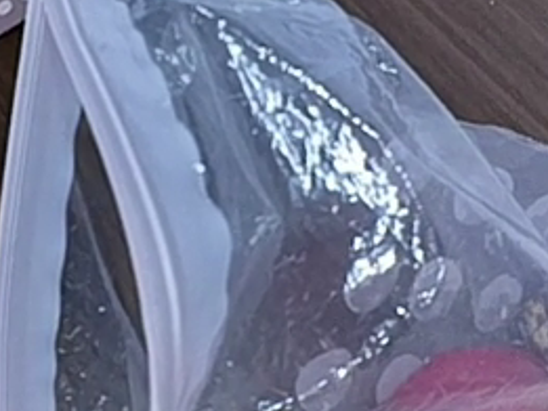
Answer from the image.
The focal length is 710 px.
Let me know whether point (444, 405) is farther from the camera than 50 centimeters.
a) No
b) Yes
a) No
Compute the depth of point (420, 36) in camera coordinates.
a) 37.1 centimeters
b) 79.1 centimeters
a) 37.1 centimeters
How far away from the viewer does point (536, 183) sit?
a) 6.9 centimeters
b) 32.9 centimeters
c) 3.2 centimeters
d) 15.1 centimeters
b) 32.9 centimeters
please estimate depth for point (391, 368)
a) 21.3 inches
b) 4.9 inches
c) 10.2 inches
c) 10.2 inches
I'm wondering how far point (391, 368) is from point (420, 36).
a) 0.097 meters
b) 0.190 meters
b) 0.190 meters
